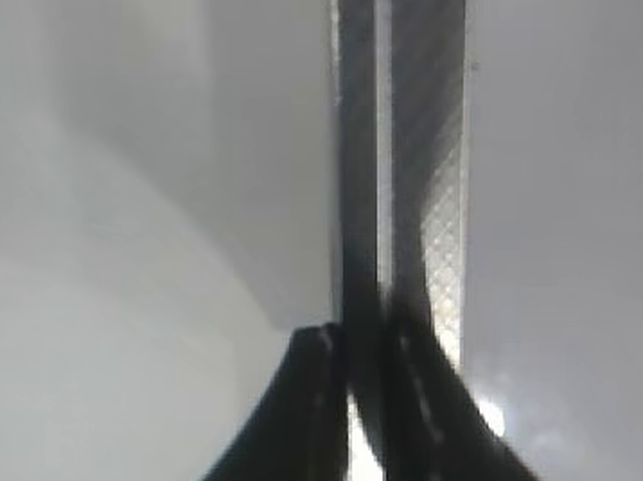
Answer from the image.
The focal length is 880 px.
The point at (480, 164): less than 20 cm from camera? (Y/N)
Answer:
Y.
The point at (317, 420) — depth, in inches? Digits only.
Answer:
3.7
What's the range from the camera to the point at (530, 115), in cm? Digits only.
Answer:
12.9
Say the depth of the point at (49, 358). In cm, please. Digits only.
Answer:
14.7
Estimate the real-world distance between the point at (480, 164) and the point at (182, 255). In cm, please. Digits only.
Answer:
4.8
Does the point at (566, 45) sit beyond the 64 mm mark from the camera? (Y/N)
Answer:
Y.
